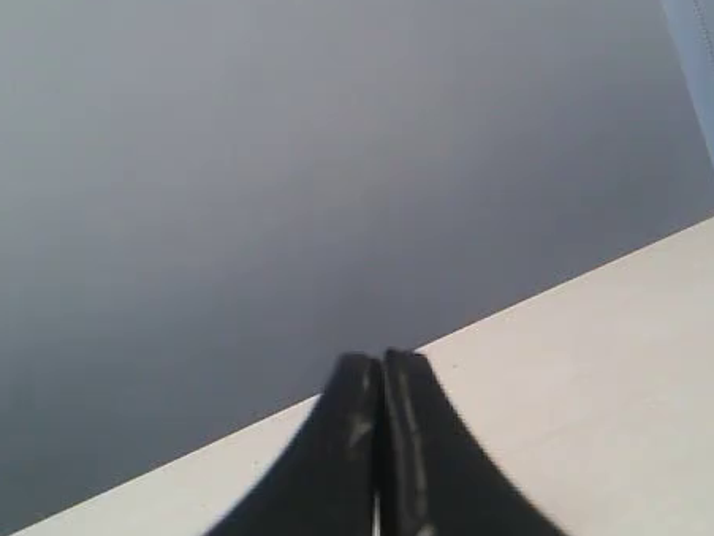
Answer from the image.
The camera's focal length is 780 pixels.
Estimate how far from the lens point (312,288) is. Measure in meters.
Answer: 0.922
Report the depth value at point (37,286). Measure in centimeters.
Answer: 88.7
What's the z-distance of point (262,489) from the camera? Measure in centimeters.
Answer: 8.2
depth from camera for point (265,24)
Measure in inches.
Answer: 32.5
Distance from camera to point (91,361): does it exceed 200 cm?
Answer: no
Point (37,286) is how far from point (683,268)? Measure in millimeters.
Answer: 669
